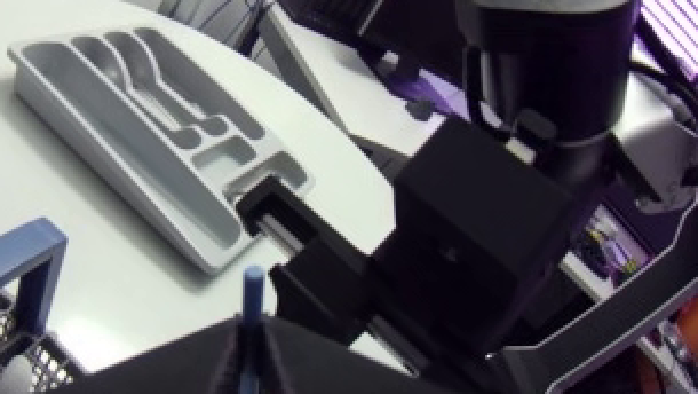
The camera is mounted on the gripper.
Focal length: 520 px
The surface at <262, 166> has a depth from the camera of 70 centimetres.
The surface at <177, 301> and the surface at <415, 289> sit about 37 centimetres from each other.
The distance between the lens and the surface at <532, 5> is 14 centimetres.
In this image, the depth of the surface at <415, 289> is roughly 16 centimetres.
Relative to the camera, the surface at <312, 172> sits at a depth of 83 centimetres.
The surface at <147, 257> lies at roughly 49 centimetres from the camera.
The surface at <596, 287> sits 142 centimetres from the camera.
